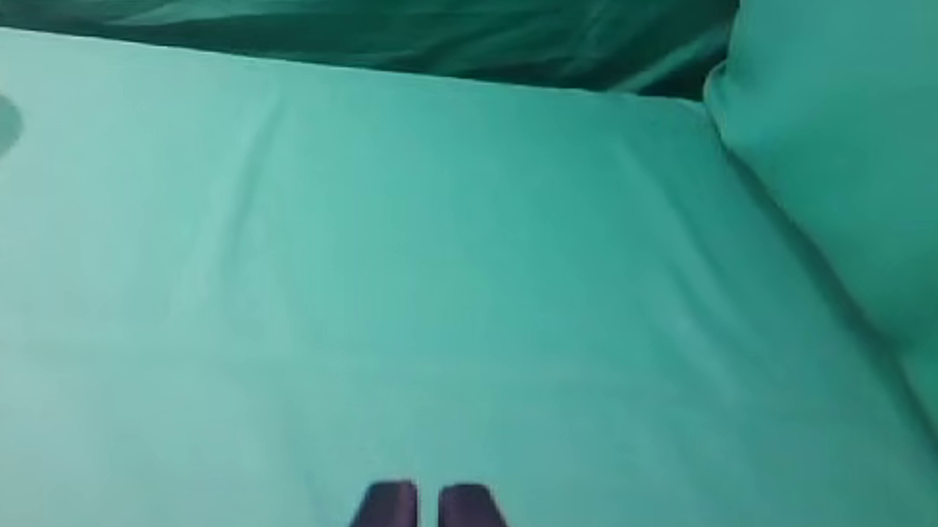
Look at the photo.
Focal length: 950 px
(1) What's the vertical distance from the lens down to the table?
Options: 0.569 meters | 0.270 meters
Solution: 0.270 meters
